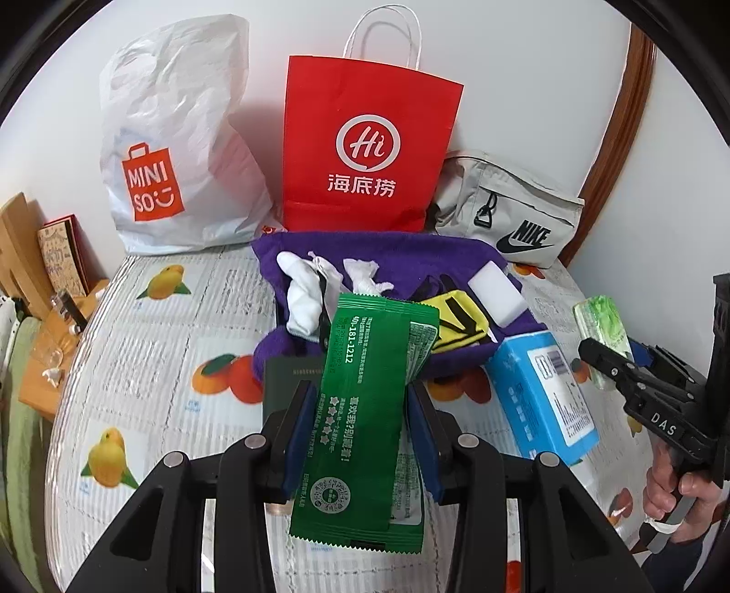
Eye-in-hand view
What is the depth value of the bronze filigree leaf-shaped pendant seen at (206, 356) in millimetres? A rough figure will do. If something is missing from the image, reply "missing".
missing
Find the depth of the green sachet seen at (365, 419). (Unit: millimetres) A rough figure will do. If something is missing from the image, reply "missing".
About 106 millimeters.
How far into the scene is the purple towel seen at (402, 255), counting from the camera in millimetres? A rough figure will do. If something is missing from the image, reply "missing".
It's roughly 410 millimeters from the lens.
